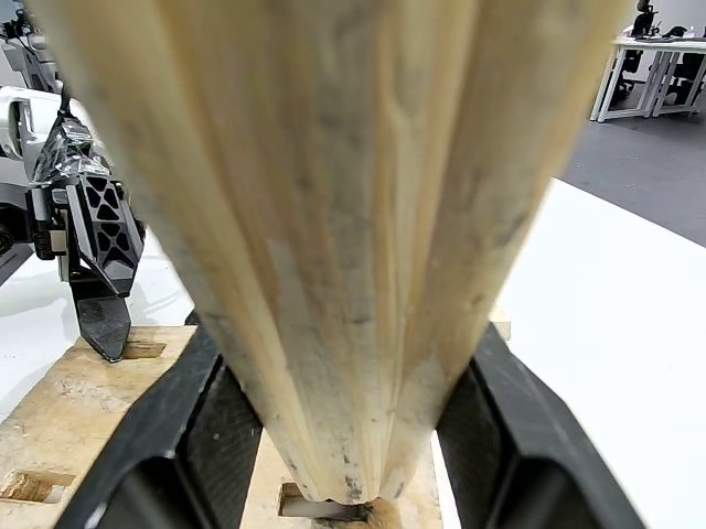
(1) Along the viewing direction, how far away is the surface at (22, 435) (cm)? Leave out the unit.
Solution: 17.4
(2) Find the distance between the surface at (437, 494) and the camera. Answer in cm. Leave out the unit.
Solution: 13.7
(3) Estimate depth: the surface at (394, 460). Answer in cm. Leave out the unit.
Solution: 8.6
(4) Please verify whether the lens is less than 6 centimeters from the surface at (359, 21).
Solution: Yes
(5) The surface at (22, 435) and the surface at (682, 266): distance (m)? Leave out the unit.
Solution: 0.485
